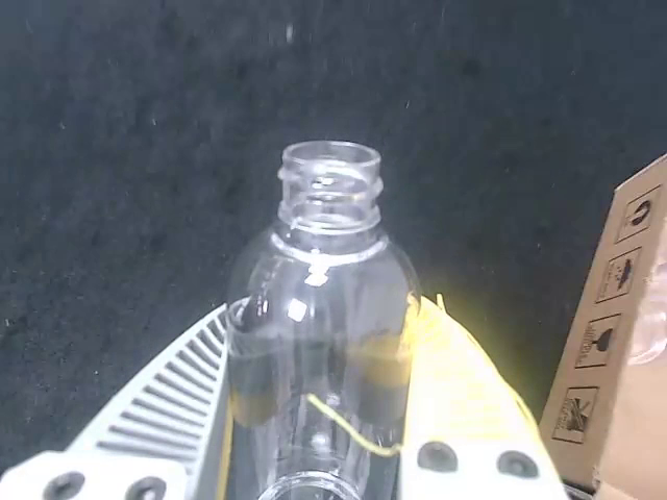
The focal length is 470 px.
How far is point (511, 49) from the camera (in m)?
0.262
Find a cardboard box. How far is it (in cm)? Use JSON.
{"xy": [602, 429], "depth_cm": 17.1}
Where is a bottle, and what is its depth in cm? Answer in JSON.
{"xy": [323, 296], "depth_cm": 9.7}
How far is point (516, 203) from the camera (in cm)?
23.5
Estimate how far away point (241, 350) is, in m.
0.101
